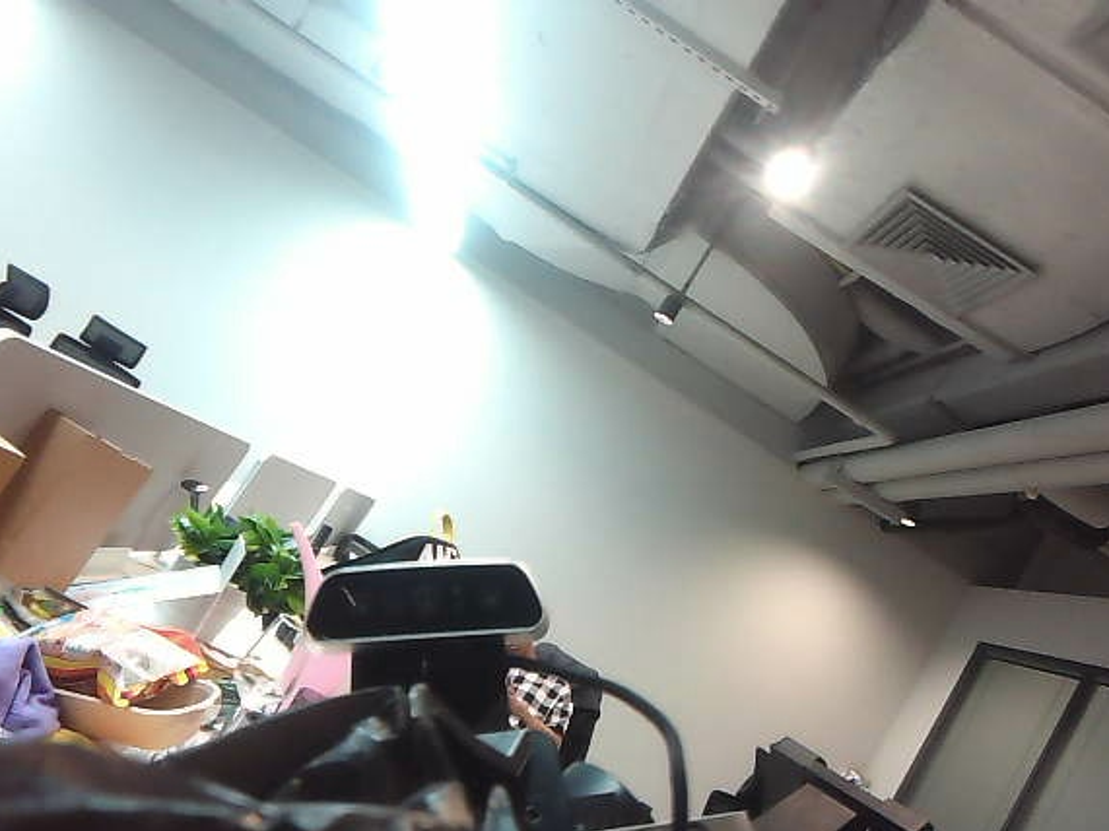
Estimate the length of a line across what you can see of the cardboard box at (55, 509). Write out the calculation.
Actual size ≈ 22.7 cm
Endpoints: (13, 581), (98, 439)
Apparent size = sqrt((98 - 13)^2 + (581 - 439)^2) = 165 px
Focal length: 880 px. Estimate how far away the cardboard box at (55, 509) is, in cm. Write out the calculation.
Depth = focal length * actual size / apparent size = 880 * 22.7 / 165 = 121.1 cm
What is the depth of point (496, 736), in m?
0.24
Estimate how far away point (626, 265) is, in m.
4.68
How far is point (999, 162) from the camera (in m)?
3.11
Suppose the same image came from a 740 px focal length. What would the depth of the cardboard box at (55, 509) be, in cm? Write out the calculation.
Depth = focal length * actual size / apparent size = 740 * 22.7 / 165 = 101.8 cm
